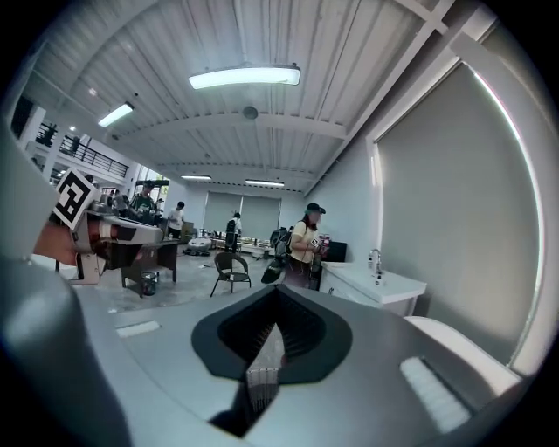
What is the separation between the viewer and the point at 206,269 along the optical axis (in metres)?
2.774

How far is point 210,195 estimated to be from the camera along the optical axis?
4.626 meters

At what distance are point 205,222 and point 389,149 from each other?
550.2 centimetres

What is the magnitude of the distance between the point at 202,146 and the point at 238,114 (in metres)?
1.553

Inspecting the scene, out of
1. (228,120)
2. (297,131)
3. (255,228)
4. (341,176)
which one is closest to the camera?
(228,120)

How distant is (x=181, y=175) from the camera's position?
3.724 m

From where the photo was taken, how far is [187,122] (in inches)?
67.51

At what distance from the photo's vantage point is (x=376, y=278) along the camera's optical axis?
1.032 m

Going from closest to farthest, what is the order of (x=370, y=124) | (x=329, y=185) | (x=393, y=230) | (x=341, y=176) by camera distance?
(x=393, y=230), (x=370, y=124), (x=341, y=176), (x=329, y=185)

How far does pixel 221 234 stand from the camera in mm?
4707

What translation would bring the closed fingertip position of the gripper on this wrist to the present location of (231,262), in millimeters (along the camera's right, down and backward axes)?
(-774, 601, -1899)

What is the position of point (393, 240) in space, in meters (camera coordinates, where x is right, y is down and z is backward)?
(1.243, 0.203, -1.165)

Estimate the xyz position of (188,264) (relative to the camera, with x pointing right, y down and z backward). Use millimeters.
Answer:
(-2231, 1056, -2764)

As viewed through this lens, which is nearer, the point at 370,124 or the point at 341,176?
the point at 370,124

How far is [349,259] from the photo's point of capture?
5.887 feet

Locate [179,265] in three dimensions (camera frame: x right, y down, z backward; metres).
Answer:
(-2.322, 1.023, -2.548)

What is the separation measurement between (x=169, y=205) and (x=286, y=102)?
5746 mm

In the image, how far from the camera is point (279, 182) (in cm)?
384.0

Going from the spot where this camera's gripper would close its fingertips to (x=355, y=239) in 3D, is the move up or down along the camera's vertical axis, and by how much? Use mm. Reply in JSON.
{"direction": "down", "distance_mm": 201}

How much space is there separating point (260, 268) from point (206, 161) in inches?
138.70

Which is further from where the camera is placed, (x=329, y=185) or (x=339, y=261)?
(x=329, y=185)

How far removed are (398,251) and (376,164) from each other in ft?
3.840

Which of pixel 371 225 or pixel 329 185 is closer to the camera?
pixel 371 225

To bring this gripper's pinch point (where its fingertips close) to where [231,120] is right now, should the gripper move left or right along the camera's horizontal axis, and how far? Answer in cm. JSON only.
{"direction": "left", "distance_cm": 75.1}

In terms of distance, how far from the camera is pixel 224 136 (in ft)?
7.719

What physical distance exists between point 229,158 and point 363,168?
3215 mm

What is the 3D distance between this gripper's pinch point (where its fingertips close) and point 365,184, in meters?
1.994
